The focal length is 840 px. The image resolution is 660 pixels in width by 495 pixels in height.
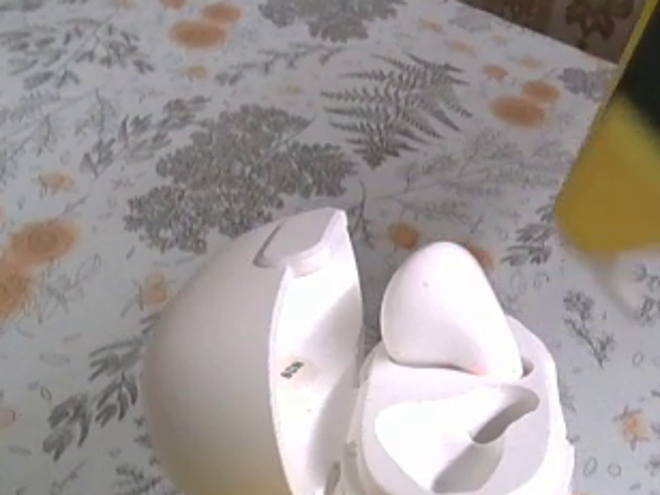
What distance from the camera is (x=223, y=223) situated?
0.464 m

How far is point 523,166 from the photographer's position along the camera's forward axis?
0.537 m

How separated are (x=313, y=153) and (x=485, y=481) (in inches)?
18.13

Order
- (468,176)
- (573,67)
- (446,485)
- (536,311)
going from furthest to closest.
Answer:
(573,67), (468,176), (536,311), (446,485)

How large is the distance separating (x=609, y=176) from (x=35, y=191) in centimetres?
37.7

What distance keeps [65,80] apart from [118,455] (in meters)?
0.295

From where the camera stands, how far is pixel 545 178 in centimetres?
52.9

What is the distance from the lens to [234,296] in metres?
0.071

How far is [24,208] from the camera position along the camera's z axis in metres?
0.458

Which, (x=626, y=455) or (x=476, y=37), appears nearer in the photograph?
(x=626, y=455)

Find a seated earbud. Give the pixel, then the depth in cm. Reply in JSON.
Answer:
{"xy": [440, 311], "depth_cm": 8.6}

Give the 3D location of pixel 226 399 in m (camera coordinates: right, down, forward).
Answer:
(-0.008, 0.012, 0.065)

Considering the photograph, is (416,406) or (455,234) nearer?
(416,406)

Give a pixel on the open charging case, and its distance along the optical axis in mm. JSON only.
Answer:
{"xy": [446, 487], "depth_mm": 71}

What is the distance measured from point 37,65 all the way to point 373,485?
550 mm

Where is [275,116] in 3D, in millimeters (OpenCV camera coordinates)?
(-34, -85, 552)

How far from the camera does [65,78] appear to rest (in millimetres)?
558

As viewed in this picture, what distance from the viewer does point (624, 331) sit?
427 millimetres

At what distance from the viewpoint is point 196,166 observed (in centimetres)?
50.1
